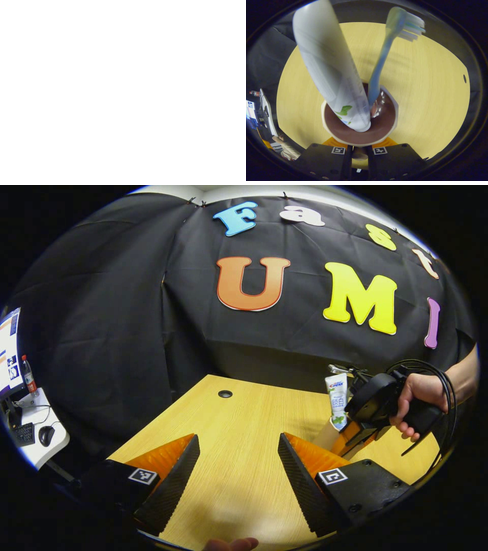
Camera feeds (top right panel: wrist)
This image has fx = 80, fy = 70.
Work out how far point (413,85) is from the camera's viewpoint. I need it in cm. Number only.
20.7

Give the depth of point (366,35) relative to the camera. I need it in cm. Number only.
23.8

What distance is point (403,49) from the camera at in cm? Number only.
22.2

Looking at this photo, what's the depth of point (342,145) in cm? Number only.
7.1

